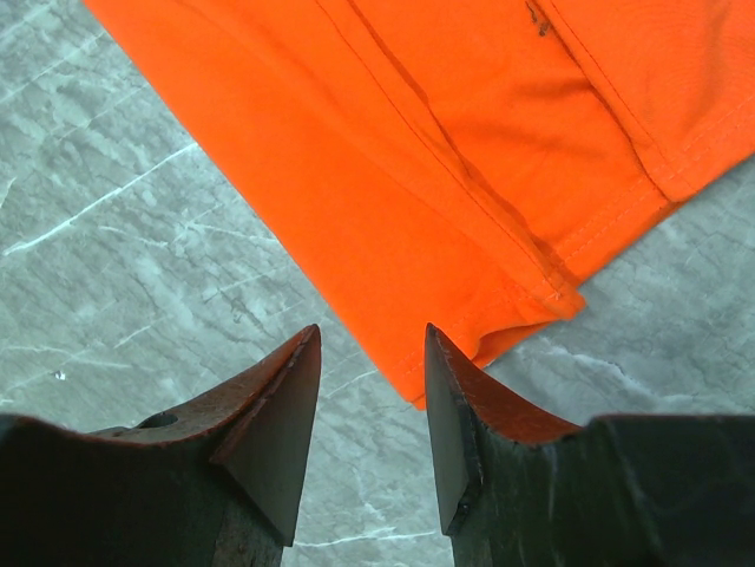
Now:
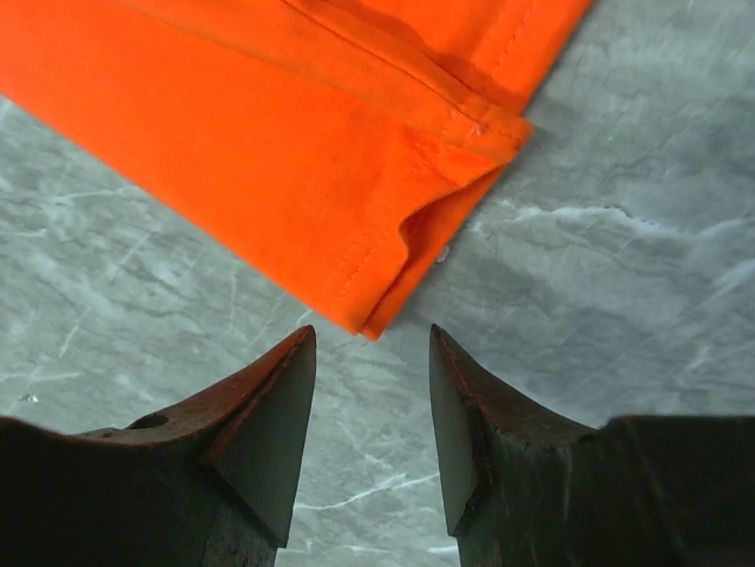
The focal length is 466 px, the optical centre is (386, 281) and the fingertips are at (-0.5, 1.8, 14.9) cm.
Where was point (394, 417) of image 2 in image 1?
[404, 476]
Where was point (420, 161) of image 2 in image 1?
[506, 298]
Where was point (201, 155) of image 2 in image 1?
[344, 239]
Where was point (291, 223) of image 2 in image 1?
[394, 308]
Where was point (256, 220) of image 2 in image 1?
[367, 297]
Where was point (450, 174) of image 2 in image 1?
[523, 313]
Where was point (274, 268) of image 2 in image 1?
[366, 335]
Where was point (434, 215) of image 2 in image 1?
[502, 335]
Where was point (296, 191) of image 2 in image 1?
[407, 288]
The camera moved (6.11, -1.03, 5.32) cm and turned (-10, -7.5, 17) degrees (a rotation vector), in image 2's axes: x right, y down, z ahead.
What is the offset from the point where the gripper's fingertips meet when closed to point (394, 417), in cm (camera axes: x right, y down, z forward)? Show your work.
In image 1: (404, 476)
Lens distortion: small
Corrected for the turn = (404, 476) rotated by (10, 7.5, -17) degrees = (505, 368)
Shift in x = 505 − 394 = 111 px
Pixels from centre = 505 − 386 = 119 px
Depth = (focal length × move right − pixels from centre × move ahead) ÷ shift = (466 × 6.11 − 119 × 5.32) ÷ 111 = (2847.26 − 633.08) ÷ 111 = 2214.18 ÷ 111 = 19.9 cm
Right of the camera = (x − centre x) × depth ÷ focal length = (394 − 386) × 19.9 ÷ 466 = 0.3 cm
Down from the camera = (y − centre y) × depth ÷ focal length = (417 − 281) × 19.9 ÷ 466 = 5.8 cm
Offset = (right, down, depth) − fingertips = (0.3, 5.8, 19.9) − (-0.5, 1.8, 14.9) = (0.8, 4.0, 5.0) cm
Would closing now pinch that exact spot? no
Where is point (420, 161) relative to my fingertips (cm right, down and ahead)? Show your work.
In image 1: (506, 298)
Lens distortion: small
Corrected for the turn = (506, 298) rotated by (10, 7.5, -17) degrees = (563, 169)
Shift in x = 563 − 420 = 143 px
Pixels from centre = 563 − 386 = 177 px
Depth = (focal length × move right − pixels from centre × move ahead) ÷ shift = (466 × 6.11 − 177 × 5.32) ÷ 143 = (2847.26 − 941.64) ÷ 143 = 1905.62 ÷ 143 = 13.3 cm
Right of the camera = (x − centre x) × depth ÷ focal length = (420 − 386) × 13.3 ÷ 466 = 1.0 cm
Down from the camera = (y − centre y) × depth ÷ focal length = (161 − 281) × 13.3 ÷ 466 = -3.4 cm
Offset = (right, down, depth) − fingertips = (1.0, -3.4, 13.3) − (-0.5, 1.8, 14.9) = (1.5, -5.2, -1.6) cm
Would closing now pinch that exact spot? no
